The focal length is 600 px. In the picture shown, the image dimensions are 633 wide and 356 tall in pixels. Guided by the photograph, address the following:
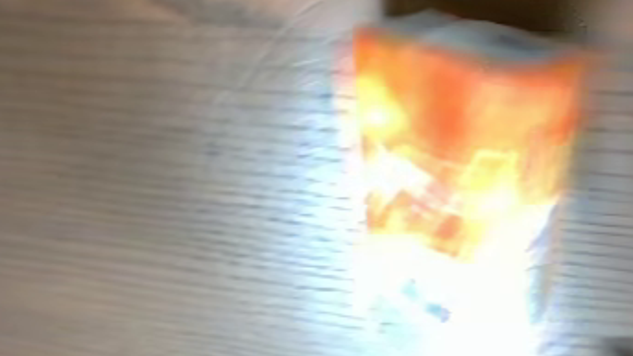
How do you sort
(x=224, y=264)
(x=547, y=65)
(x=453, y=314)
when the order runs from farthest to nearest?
(x=224, y=264) → (x=453, y=314) → (x=547, y=65)

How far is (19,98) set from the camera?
18.6 centimetres

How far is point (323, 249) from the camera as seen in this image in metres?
0.183

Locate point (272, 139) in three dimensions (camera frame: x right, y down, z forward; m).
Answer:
(-0.012, -0.011, 0.170)

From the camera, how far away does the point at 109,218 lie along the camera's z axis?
199 mm

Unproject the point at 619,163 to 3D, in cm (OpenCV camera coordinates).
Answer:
(7.8, -0.4, 14.5)

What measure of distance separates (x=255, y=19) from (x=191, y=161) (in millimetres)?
48

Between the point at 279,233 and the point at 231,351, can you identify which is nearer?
the point at 279,233

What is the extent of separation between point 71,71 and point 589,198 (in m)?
0.146

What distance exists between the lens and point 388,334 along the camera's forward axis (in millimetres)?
192

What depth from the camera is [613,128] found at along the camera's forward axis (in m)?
0.141

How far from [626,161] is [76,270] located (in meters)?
0.177

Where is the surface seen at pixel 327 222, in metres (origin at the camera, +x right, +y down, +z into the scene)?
(0.004, 0.013, 0.178)

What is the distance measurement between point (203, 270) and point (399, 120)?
0.102m

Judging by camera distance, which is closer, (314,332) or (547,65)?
(547,65)

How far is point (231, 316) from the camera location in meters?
0.206

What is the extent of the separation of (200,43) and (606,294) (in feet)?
0.436

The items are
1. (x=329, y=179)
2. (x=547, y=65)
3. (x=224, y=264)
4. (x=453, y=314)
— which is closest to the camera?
(x=547, y=65)

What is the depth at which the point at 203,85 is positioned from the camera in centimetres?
16.8

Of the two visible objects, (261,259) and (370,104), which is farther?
(261,259)

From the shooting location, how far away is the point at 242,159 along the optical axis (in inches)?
6.91

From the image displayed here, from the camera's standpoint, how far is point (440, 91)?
0.113m

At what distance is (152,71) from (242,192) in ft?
0.137
